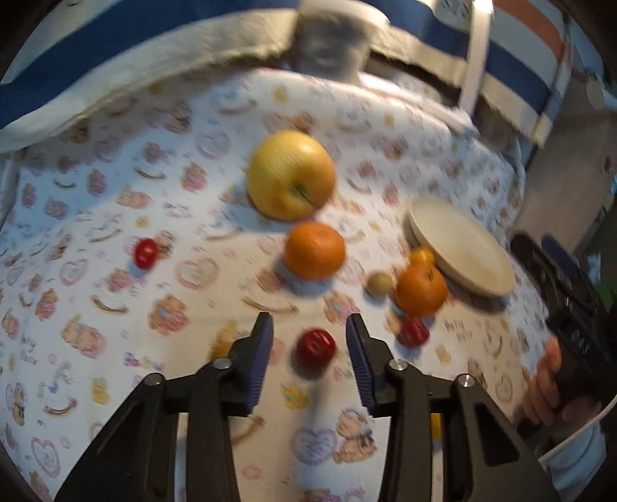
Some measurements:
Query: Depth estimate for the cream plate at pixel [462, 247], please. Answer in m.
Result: 0.292
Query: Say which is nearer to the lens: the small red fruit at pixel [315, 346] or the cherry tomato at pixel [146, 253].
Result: small red fruit
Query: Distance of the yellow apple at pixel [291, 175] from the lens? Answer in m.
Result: 0.198
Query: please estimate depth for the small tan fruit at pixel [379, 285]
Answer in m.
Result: 0.188
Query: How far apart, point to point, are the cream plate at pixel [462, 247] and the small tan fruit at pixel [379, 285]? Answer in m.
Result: 0.201
